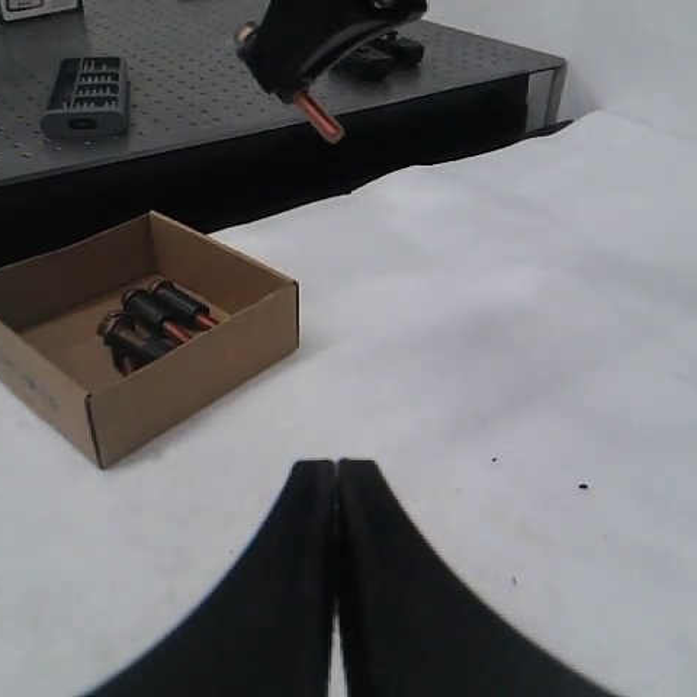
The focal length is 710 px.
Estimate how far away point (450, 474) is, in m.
0.37
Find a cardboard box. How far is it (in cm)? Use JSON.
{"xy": [29, 315], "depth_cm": 46.5}
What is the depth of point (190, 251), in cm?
48.5
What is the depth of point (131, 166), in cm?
57.9
